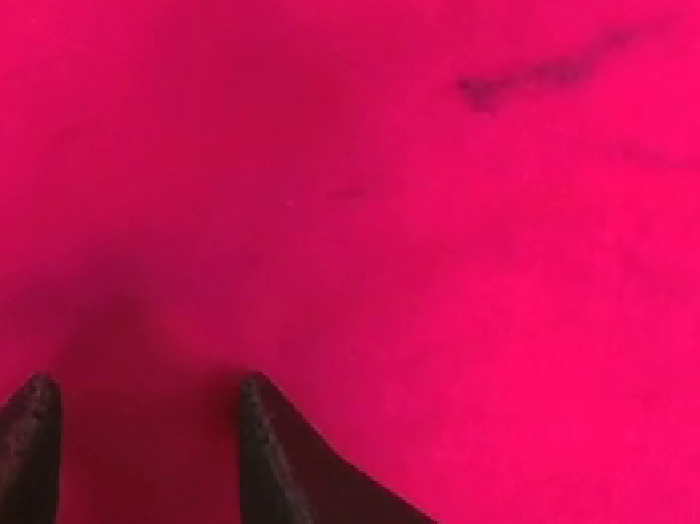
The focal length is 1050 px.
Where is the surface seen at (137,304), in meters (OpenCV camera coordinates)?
(-0.030, 0.006, 0.146)

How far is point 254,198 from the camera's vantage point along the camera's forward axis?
0.143 meters

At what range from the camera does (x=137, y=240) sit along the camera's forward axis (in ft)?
0.470

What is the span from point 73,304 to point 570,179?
0.070 m

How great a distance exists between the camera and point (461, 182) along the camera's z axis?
0.470 feet

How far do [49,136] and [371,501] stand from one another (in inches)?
2.82

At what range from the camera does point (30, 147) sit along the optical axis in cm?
14.0

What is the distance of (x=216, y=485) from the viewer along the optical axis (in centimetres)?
15.1

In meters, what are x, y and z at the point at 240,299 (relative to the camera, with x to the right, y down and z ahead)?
(-0.015, 0.005, 0.146)

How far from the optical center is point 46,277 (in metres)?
0.145

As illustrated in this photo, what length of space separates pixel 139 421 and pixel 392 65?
0.061 metres

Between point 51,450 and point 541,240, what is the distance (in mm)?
69

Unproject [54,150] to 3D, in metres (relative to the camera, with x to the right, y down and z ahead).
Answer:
(-0.041, -0.016, 0.140)

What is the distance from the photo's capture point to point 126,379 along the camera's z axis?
0.485ft

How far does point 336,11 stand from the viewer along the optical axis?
137 mm

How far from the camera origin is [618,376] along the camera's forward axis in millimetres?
148

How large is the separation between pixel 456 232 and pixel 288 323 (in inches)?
1.01
